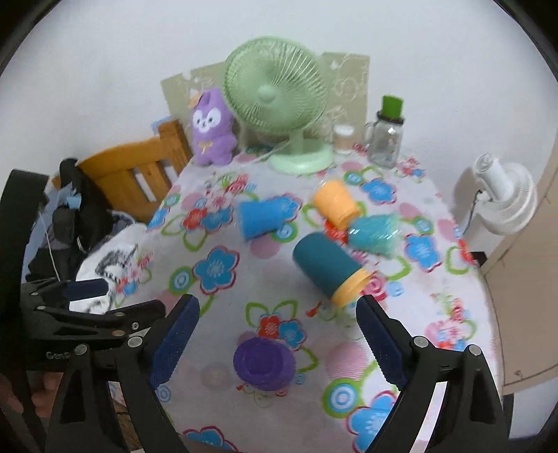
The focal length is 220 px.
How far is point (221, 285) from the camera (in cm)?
33.4
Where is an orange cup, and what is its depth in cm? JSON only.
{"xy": [334, 202], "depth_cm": 35.2}
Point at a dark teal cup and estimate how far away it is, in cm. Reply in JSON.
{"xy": [327, 271], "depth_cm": 27.4}
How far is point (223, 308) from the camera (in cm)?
30.8
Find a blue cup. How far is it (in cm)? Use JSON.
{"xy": [265, 216], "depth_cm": 35.4}
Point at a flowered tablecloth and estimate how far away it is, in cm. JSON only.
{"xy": [243, 286], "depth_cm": 33.0}
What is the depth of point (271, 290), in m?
0.320
